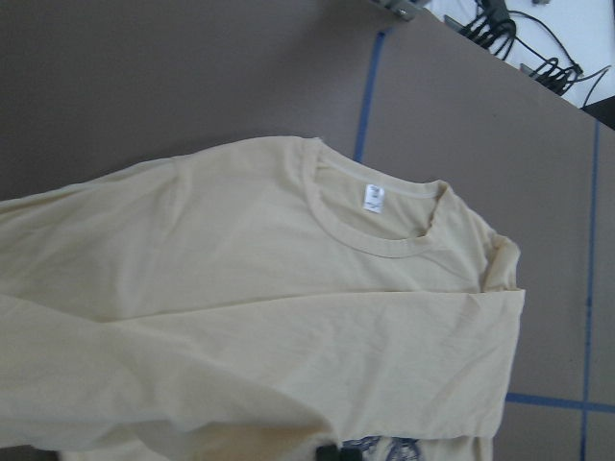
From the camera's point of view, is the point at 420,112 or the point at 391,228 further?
the point at 420,112

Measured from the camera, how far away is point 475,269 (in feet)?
1.610

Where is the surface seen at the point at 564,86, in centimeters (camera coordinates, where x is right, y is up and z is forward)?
(41.0, 23.4, 71.2)

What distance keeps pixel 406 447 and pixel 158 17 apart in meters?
0.429

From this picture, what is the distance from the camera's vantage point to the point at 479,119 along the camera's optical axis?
0.531 meters

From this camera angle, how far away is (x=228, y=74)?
37.6 cm

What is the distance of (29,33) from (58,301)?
0.185 metres

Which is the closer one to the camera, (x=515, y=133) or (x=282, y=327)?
(x=282, y=327)

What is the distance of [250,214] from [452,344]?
0.813 feet

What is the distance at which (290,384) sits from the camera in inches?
14.27

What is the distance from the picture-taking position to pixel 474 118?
1.724 feet

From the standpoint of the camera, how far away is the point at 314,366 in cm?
37.6

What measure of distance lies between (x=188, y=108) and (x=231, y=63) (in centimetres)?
5.8

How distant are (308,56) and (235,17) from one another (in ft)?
0.243

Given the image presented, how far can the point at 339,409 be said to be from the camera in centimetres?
38.0

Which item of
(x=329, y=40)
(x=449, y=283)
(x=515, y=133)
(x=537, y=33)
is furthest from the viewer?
(x=537, y=33)

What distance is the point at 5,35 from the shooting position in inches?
11.74

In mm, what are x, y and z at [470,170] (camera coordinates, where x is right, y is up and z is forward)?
(186, 72, 512)

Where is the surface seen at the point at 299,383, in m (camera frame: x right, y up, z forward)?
(-0.007, -0.123, 0.366)

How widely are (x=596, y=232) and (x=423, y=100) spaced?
1.127 feet

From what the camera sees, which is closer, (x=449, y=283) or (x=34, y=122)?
(x=34, y=122)

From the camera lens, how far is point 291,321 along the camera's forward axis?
14.67 inches

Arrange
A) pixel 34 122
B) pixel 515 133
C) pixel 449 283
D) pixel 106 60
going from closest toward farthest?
pixel 34 122 < pixel 106 60 < pixel 449 283 < pixel 515 133
